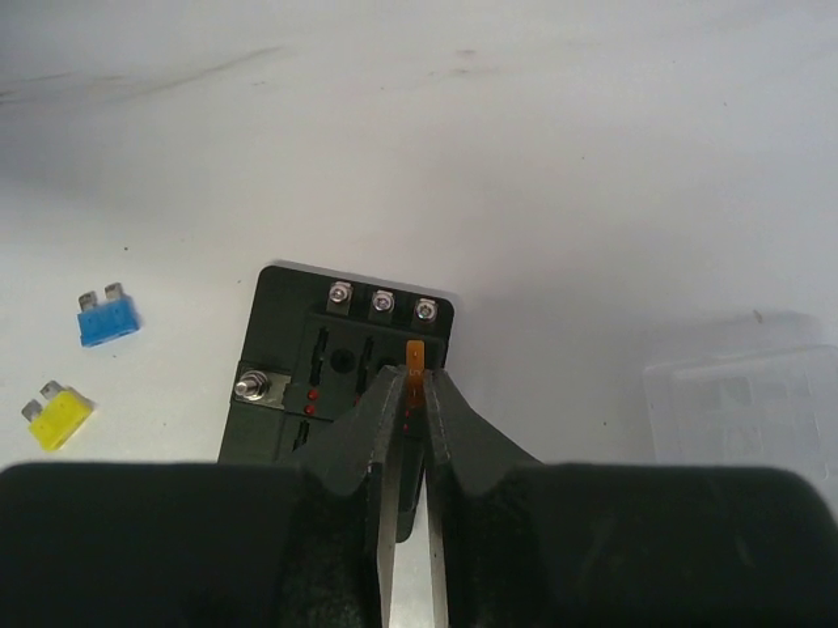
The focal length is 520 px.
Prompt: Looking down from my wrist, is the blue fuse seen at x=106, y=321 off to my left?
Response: yes

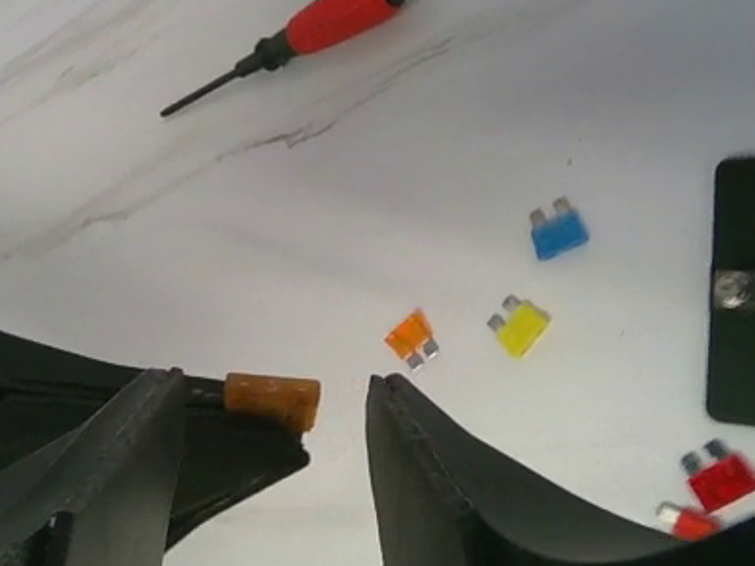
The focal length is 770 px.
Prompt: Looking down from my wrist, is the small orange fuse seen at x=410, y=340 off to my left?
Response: no

